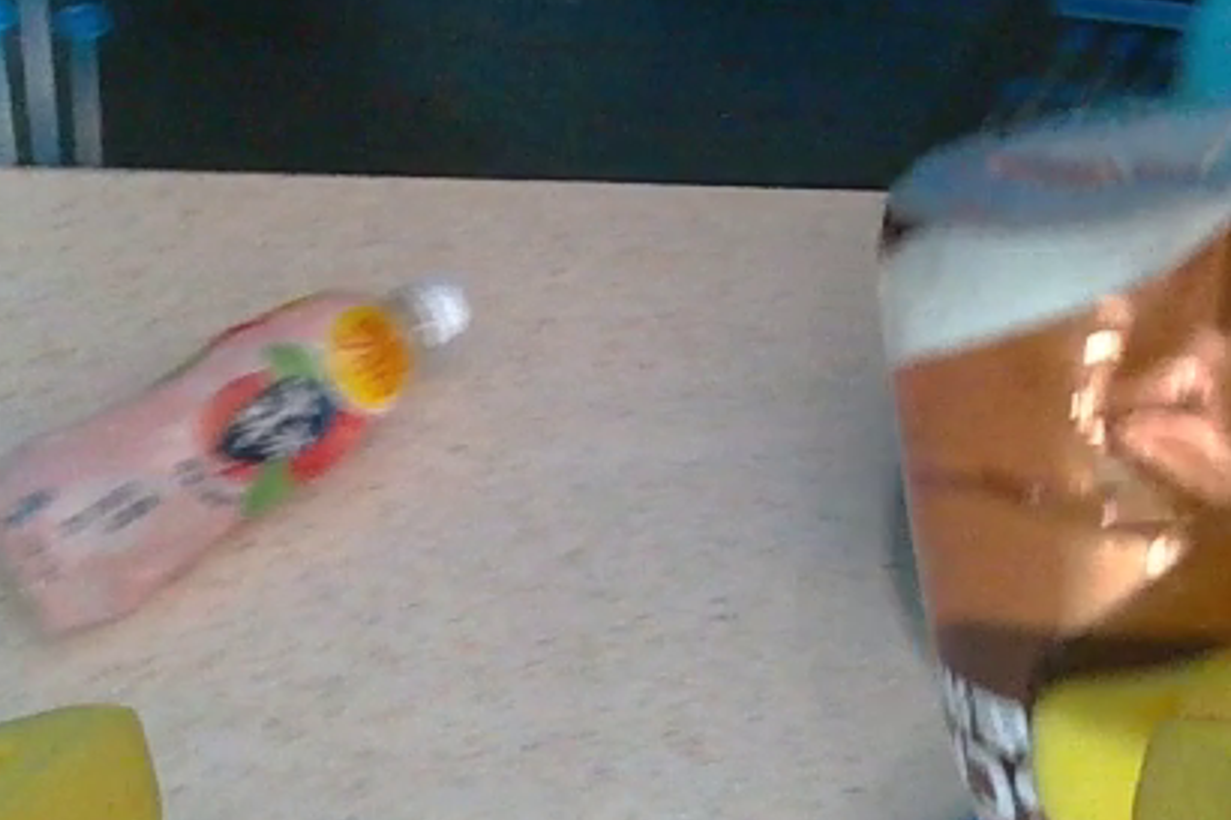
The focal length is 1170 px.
Relative to the pink bottle @ (190,470), is steering to the right a move toward or away from it?
A. away from B. toward
A
If each half of the frame held a separate inventory, which half's inventory, left or right, would be missing the pink bottle @ (190,470)?
A. right B. left
A
If an editor dragged the two together until they overlapped, respecting occlusion by depth, which of the pink bottle @ (190,470) or the brown bottle @ (1166,440) would get covered?
A. the pink bottle B. the brown bottle
A
Moving sideways, through which edge could the brown bottle @ (1166,440) leave the frame only after the longer trip: left or right?
A. right B. left
B
If a flash went off at the camera, which object would its light reach first, the pink bottle @ (190,470) or the brown bottle @ (1166,440)?
A. the pink bottle B. the brown bottle
B
